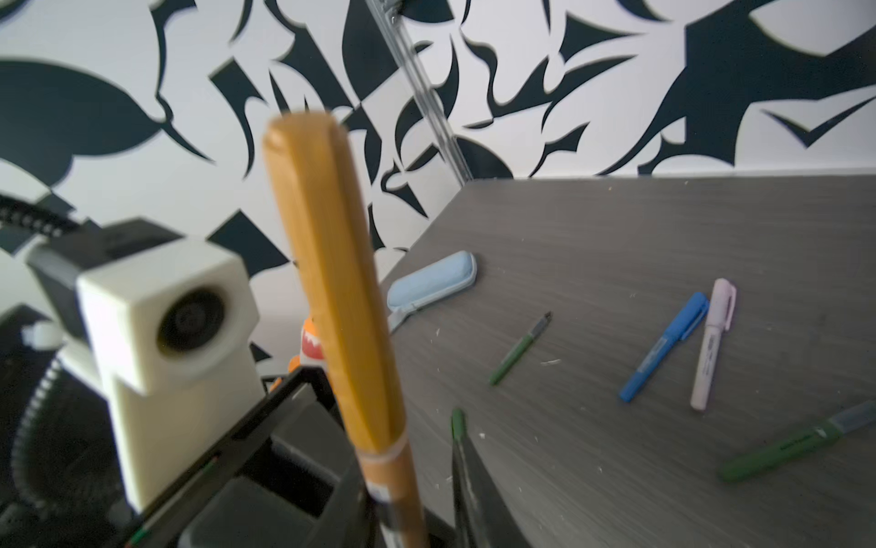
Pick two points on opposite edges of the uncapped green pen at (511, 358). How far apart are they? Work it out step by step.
Real size ≈ 12.4 cm
Edge pixels: (489, 384), (551, 312)
Size in the image = √((551 - 489)² + (384 - 312)²) = 95 px
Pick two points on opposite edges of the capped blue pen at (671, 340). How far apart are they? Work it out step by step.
Real size ≈ 13.9 cm
Edge pixels: (624, 401), (706, 295)
Size in the image = √((706 - 624)² + (401 - 295)²) = 134 px
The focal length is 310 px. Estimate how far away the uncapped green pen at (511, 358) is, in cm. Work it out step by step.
Depth = focal length × real size / size in the image = 310 × 12.4 / 95 = 40.5 cm
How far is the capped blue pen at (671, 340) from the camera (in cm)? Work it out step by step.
Depth = focal length × real size / size in the image = 310 × 13.9 / 134 = 32.2 cm
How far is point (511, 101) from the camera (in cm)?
60.1
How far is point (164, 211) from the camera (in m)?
0.516
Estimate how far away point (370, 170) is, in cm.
71.2
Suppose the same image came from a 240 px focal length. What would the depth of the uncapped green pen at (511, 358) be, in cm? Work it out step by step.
Depth = focal length × real size / size in the image = 240 × 12.4 / 95 = 31.3 cm
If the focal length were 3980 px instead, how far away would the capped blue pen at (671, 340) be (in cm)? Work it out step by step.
Depth = focal length × real size / size in the image = 3980 × 13.9 / 134 = 412.9 cm
